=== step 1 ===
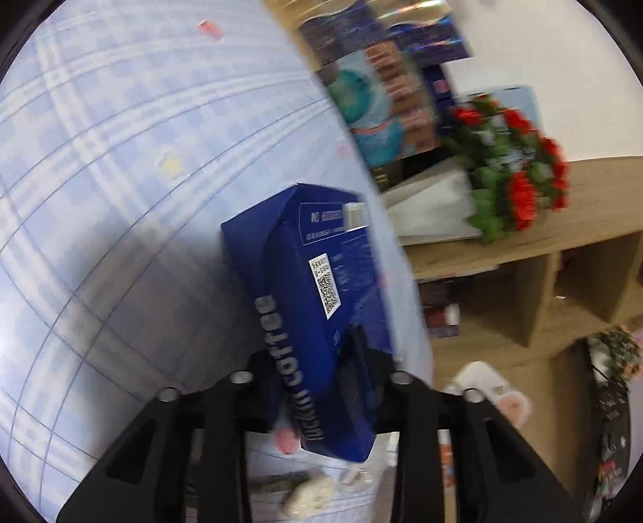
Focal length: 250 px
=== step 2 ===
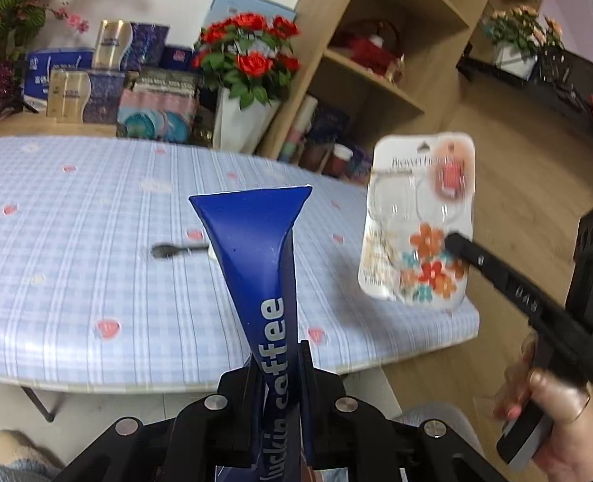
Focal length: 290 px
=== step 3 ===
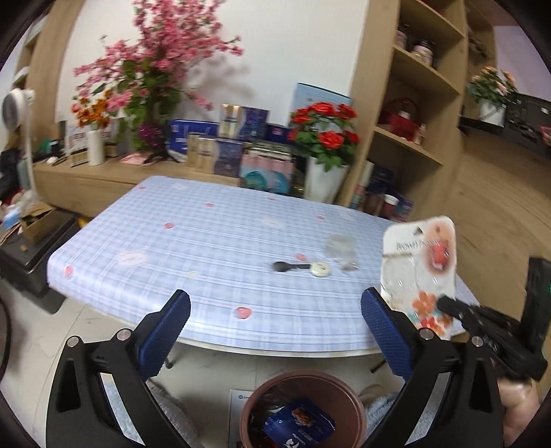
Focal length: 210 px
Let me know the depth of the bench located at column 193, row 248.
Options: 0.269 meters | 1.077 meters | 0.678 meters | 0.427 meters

0.427 meters

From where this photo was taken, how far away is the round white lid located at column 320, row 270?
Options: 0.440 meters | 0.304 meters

0.440 meters

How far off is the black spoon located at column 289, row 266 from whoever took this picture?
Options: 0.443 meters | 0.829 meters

0.443 meters

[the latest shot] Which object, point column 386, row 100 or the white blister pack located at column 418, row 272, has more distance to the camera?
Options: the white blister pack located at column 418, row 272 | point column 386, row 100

point column 386, row 100

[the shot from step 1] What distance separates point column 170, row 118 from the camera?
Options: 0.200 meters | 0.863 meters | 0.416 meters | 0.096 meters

0.096 meters

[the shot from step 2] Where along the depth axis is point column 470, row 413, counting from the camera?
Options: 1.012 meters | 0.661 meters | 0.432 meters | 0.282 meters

0.661 meters

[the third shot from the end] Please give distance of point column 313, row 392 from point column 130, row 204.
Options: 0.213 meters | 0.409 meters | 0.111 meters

0.111 meters

